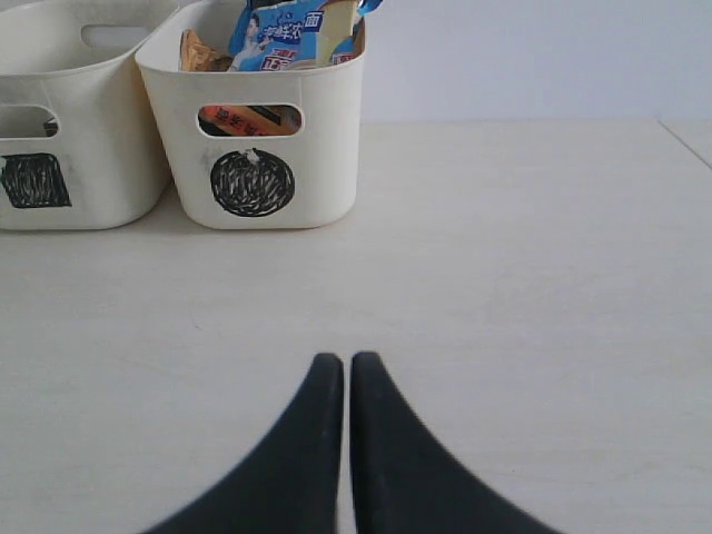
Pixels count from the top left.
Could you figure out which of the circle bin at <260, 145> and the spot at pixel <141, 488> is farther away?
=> circle bin at <260, 145>
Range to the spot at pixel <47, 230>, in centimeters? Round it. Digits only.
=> 48
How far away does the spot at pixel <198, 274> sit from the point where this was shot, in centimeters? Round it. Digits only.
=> 43
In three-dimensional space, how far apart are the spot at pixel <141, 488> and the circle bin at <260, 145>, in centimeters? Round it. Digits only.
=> 24
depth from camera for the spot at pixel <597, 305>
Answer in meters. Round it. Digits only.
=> 0.39
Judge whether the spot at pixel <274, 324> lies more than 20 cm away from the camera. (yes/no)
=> Yes
